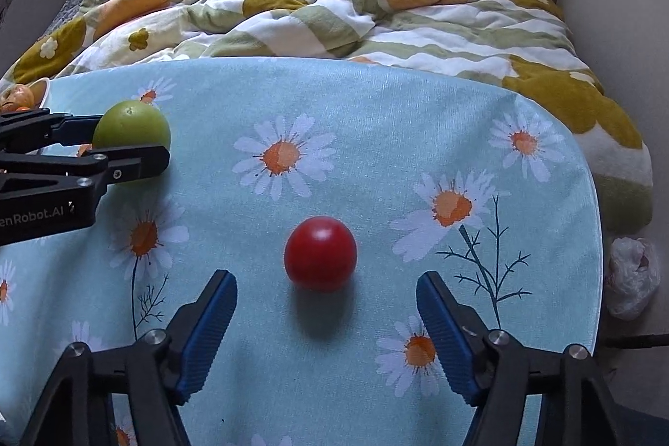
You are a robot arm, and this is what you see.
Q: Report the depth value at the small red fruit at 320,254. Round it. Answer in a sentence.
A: From the lens, the small red fruit at 320,254 is about 12 centimetres away.
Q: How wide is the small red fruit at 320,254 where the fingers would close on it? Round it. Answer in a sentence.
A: Side to side, the width of the small red fruit at 320,254 is about 3 centimetres.
